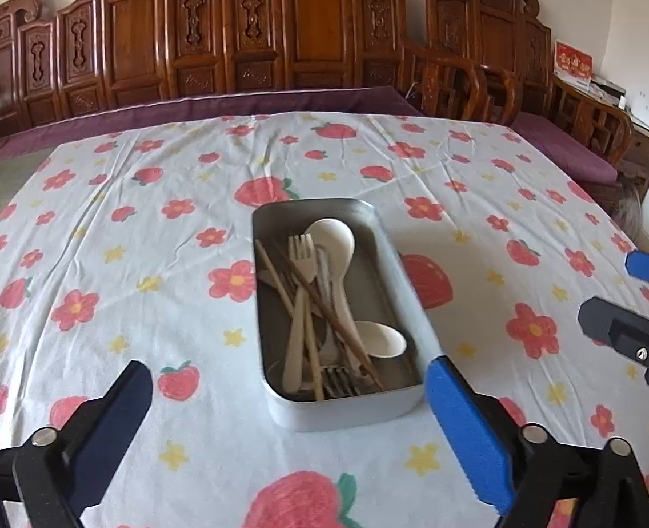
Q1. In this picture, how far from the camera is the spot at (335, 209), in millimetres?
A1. The z-distance from the camera to the spot at (335, 209) is 352 millimetres.

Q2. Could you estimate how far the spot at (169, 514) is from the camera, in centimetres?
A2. The spot at (169, 514) sits 17.2 centimetres from the camera.

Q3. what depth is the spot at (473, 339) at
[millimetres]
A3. The estimated depth of the spot at (473, 339) from the camera is 299 millimetres.

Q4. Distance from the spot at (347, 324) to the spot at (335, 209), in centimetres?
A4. The vector from the spot at (335, 209) to the spot at (347, 324) has a length of 12.9 centimetres.

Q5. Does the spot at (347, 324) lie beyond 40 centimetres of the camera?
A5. No

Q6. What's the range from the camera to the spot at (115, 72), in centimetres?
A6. The z-distance from the camera to the spot at (115, 72) is 102.4 centimetres.

